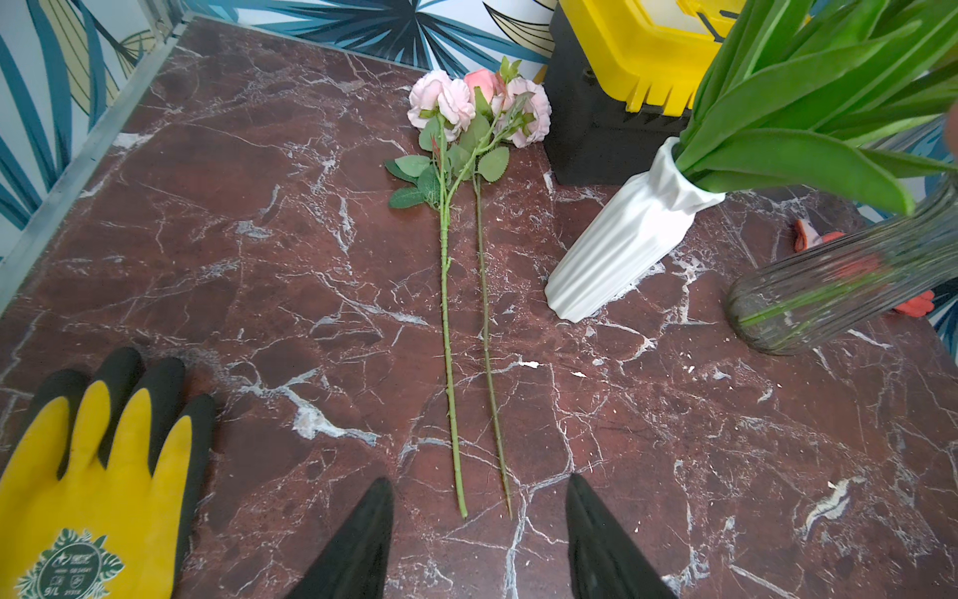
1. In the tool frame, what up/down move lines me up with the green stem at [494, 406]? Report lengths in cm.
13.2 centimeters down
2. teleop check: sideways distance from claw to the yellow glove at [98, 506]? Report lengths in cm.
23.4 centimeters left
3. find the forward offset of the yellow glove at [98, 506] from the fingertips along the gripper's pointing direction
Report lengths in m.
0.067 meters
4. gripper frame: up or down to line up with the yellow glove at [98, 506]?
Down
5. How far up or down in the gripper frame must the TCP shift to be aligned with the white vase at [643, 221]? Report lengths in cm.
2.6 centimeters up
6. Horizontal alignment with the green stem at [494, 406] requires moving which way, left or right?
Right
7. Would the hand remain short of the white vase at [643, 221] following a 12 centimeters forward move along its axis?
Yep
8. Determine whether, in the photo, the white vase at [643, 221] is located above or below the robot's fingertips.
Above
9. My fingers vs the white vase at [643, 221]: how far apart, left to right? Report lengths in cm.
11.8 centimeters right
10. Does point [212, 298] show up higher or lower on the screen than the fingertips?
Higher
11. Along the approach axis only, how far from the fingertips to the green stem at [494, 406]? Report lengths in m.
0.168 meters
